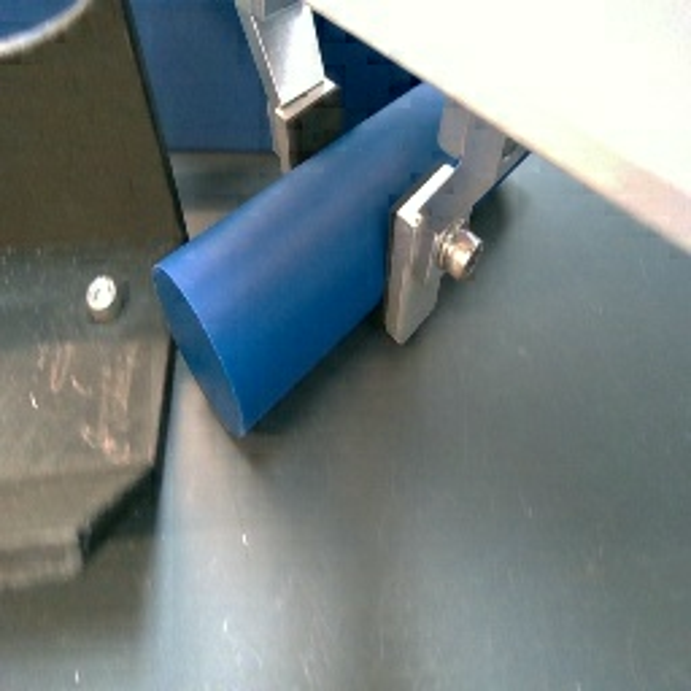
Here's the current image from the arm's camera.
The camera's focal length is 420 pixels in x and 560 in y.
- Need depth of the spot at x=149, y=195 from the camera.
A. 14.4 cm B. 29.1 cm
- A
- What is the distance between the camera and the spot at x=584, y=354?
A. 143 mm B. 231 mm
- A
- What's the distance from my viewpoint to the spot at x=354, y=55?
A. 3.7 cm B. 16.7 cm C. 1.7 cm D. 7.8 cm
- B
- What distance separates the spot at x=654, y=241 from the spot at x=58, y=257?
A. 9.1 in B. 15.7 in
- A
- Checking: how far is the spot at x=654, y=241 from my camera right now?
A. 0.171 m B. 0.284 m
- A
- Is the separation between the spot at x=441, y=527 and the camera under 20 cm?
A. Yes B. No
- A
